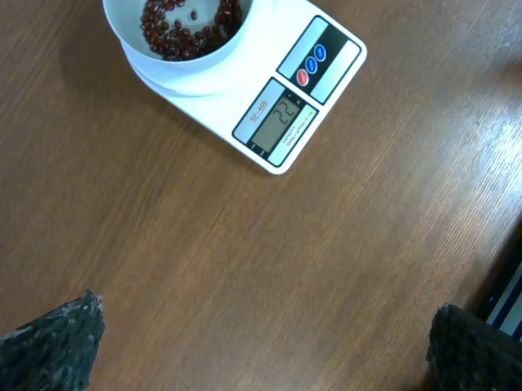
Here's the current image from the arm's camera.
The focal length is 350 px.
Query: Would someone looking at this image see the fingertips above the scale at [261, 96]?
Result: no
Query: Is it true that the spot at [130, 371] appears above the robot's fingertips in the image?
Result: no
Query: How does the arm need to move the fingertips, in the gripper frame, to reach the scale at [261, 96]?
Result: left: 0.4 inches, then up: 0.4 inches, then forward: 10.5 inches
